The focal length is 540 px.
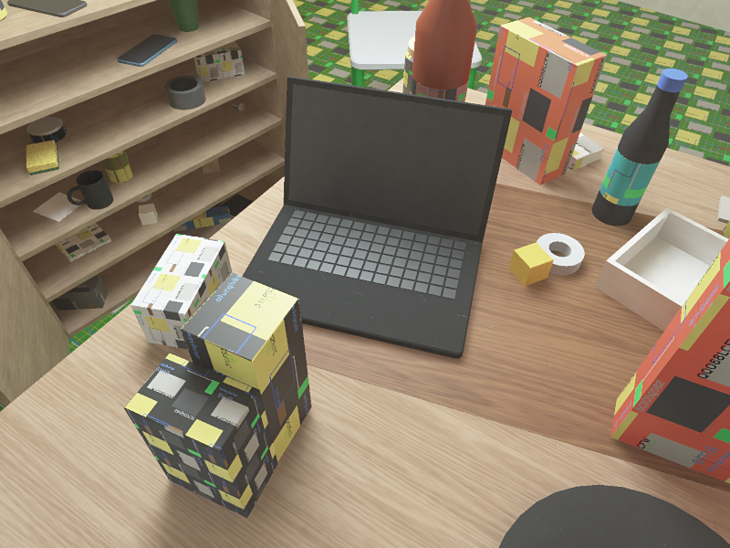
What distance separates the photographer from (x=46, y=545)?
50.9 cm

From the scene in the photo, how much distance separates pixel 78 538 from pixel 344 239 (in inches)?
18.58

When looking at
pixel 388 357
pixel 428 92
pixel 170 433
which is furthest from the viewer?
pixel 428 92

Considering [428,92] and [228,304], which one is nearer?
[228,304]

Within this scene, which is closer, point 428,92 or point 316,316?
point 316,316

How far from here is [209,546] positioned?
1.675ft

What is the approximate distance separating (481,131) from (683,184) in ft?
1.408

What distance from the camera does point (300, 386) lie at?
553mm

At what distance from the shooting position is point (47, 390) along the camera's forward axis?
622 mm

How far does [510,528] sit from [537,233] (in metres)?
0.447

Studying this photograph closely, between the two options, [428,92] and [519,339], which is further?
[428,92]

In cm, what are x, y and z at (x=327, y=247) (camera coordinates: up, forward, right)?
(3.9, 77.0, -5.4)

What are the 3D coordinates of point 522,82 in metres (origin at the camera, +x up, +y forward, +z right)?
(0.299, 0.841, 0.246)

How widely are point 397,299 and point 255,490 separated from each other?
0.971 feet

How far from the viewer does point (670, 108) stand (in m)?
0.700

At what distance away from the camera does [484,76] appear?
2654mm

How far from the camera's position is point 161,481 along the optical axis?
552mm

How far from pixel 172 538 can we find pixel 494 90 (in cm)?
78.9

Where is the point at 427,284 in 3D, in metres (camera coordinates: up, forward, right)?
(-0.014, 0.724, 0.084)

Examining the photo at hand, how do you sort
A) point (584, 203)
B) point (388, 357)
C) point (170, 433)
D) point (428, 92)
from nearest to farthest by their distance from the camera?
point (170, 433)
point (388, 357)
point (428, 92)
point (584, 203)

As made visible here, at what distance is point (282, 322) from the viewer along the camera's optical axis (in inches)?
17.96

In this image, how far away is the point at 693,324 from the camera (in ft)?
1.470

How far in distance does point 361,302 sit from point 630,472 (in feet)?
1.177
